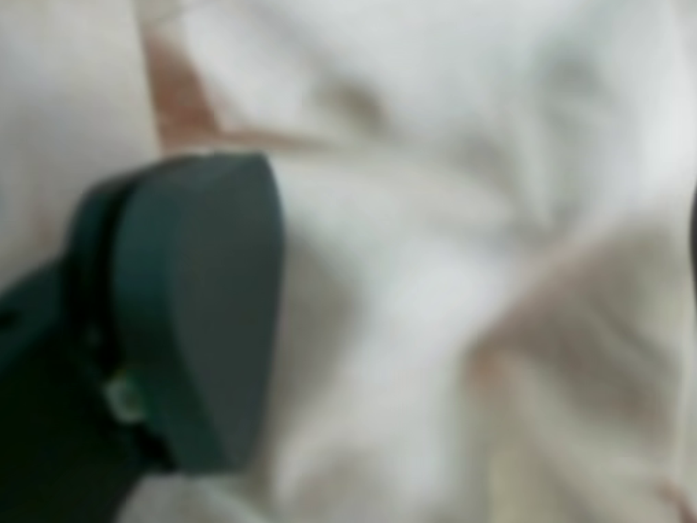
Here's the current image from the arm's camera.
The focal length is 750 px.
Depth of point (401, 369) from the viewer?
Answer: 14.8 centimetres
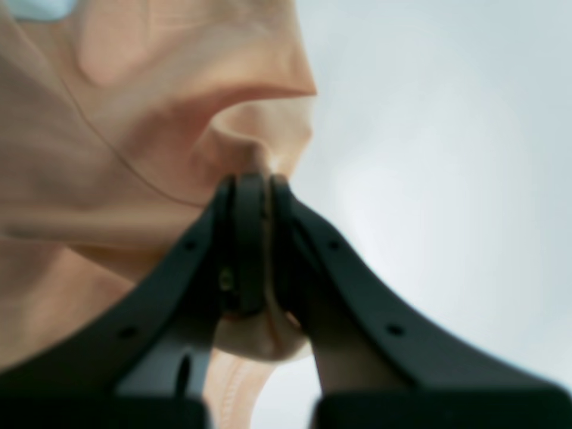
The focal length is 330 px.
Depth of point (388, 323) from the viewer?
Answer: 6.2 centimetres
